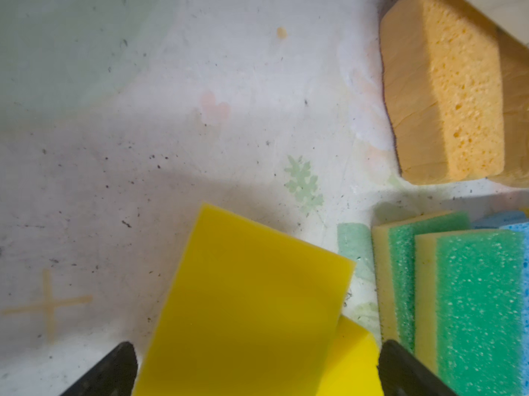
Input: If a marble started at the green-topped sponge at (x=467, y=263) and rolled straight toward the right edge of the photo, would it cross the photo's centre line?
Output: no
Input: If you removed whichever of the green-topped sponge at (x=467, y=263) or the plain yellow foam sponge at (x=232, y=370) is further right in the image, which would remain?
Output: the plain yellow foam sponge
